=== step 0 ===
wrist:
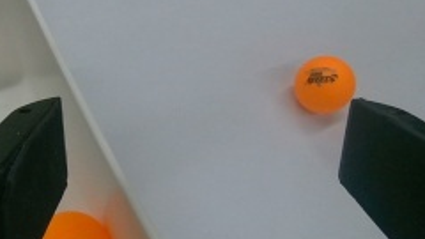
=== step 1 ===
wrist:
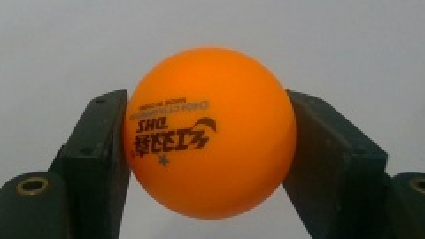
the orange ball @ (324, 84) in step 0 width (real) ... 40 mm
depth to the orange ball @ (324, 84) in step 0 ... 253 mm
